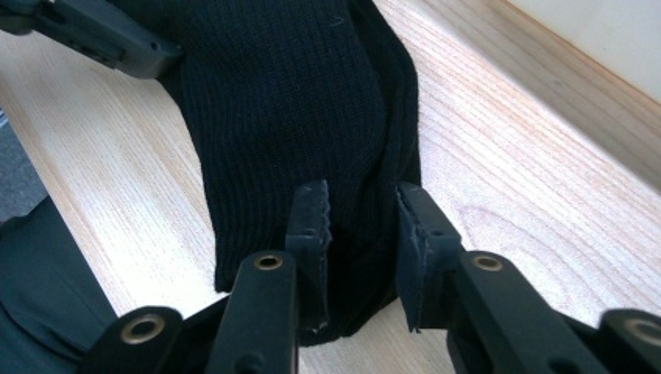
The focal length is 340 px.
(1) Distance of the cloth seen at (296, 94) from the lens?
Solution: 100 mm
(2) Distance of pixel (236, 134) from the lens?
Solution: 104 mm
(3) Distance of pixel (353, 218) from the lens?
Solution: 93 mm
(4) Distance of pixel (611, 139) from the lens?
Solution: 118 mm
(5) Distance of pixel (491, 142) from the lens?
Solution: 126 mm
(6) Distance of pixel (335, 203) from the lens?
Solution: 95 mm
